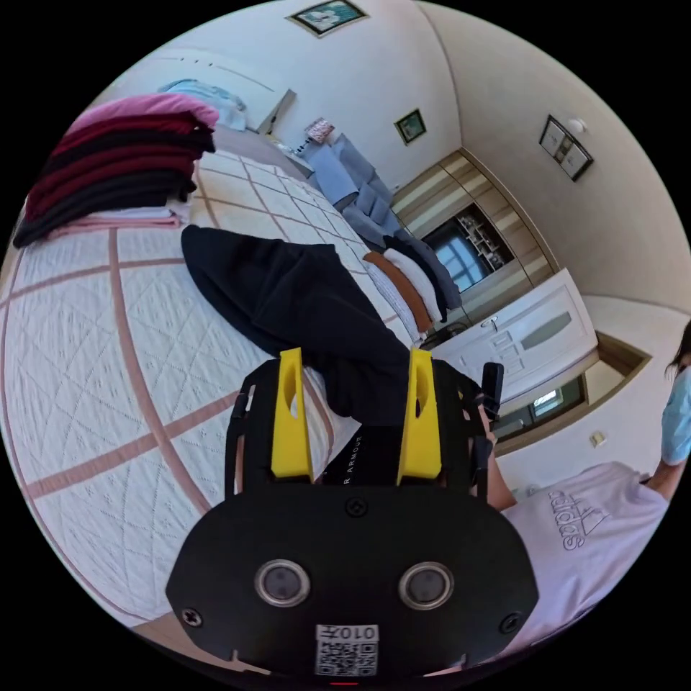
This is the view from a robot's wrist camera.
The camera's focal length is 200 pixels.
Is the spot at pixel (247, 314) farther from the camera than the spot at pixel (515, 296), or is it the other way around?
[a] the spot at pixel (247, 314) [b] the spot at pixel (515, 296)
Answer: b
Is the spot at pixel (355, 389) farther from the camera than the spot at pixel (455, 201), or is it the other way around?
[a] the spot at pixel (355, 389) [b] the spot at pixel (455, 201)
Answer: b
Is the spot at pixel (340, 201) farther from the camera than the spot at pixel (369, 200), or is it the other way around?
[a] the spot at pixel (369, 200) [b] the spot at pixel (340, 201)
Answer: a
